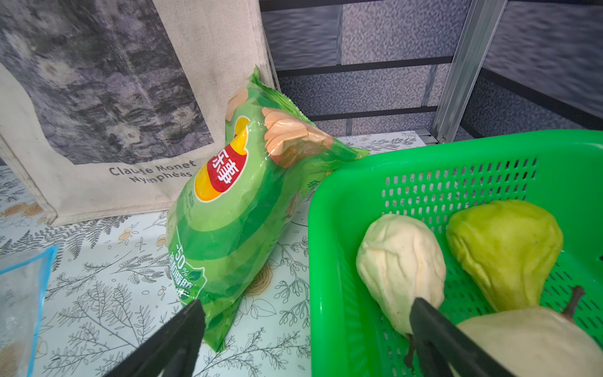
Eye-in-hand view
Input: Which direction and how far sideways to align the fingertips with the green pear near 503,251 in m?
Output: 0.142 meters right
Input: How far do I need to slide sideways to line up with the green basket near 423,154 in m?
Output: 0.096 meters right
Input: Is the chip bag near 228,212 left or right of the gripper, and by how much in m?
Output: 0.056 meters left
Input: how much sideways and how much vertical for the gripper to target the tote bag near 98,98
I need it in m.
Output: 0.201 meters left, 0.071 meters up
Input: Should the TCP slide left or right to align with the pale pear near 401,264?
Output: Right
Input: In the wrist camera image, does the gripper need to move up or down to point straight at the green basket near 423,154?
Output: Up
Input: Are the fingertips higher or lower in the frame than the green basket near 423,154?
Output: Lower
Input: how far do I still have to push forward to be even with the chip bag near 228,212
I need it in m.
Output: Approx. 0.067 meters
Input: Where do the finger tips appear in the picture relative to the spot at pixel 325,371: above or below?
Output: Above
